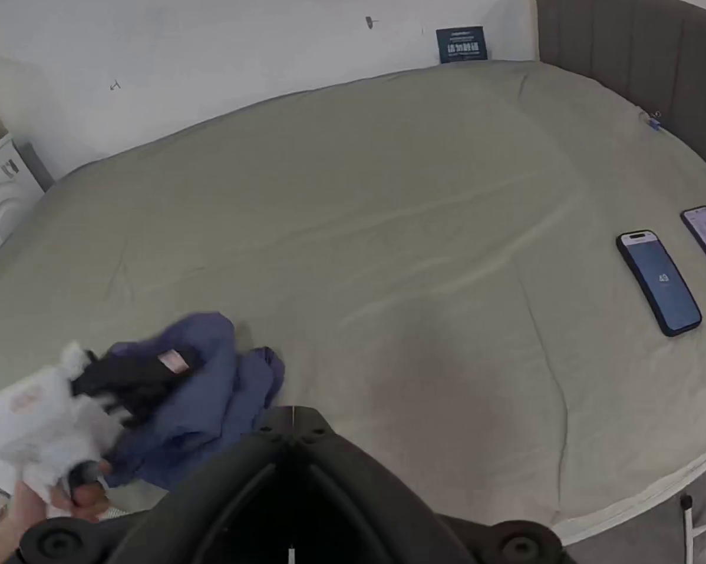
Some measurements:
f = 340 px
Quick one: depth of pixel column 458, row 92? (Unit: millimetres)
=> 728 mm
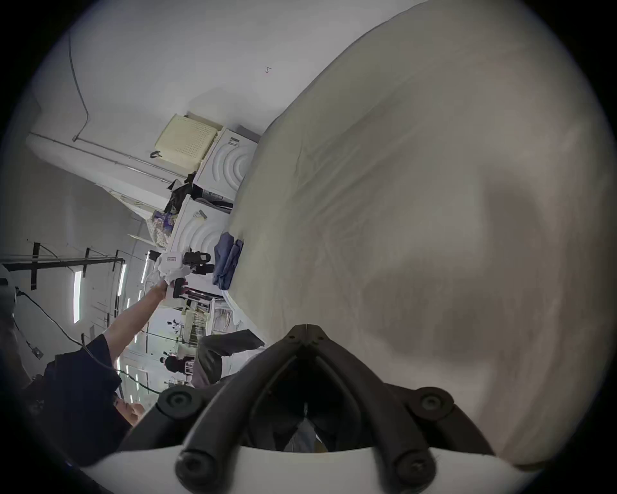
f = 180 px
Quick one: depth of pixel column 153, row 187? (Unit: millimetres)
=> 1506 mm
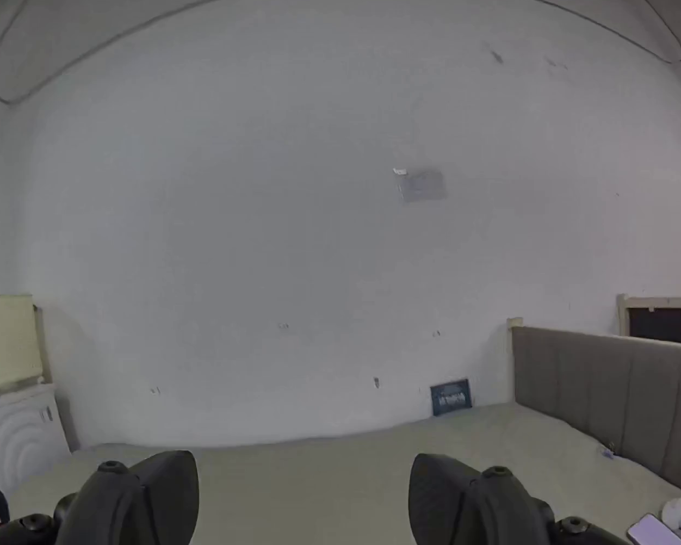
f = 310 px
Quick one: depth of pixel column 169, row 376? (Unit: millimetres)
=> 1149 mm
